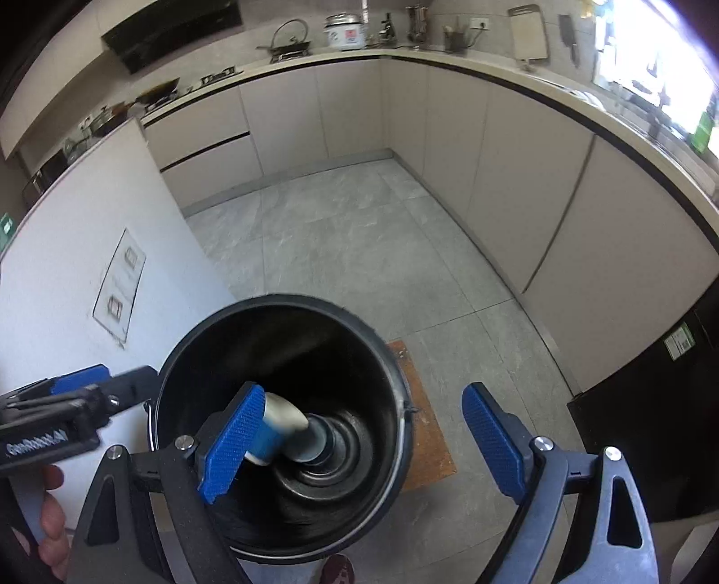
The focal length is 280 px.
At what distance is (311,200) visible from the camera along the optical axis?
1495mm

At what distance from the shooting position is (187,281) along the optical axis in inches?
21.55

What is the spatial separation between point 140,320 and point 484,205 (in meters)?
1.16

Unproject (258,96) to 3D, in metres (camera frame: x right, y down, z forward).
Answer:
(-0.575, -1.194, 1.112)

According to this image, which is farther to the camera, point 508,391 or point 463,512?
point 508,391

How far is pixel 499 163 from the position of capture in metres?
0.79

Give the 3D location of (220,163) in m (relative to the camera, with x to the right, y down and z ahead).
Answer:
(-0.882, -0.915, 1.380)

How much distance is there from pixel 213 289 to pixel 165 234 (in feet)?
0.85

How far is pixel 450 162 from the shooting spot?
3.534ft

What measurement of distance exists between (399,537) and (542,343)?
0.86 m

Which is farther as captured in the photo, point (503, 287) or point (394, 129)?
point (394, 129)

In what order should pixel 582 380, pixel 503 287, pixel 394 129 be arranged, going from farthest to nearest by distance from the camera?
pixel 394 129 > pixel 503 287 > pixel 582 380

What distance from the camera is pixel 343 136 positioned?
150.4cm

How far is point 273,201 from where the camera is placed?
1528mm

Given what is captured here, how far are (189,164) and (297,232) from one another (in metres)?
0.90

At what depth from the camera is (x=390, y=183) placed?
1.54m

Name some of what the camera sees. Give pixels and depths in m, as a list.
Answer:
- brown mat (427, 413): 0.410 m

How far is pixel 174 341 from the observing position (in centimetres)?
42.7
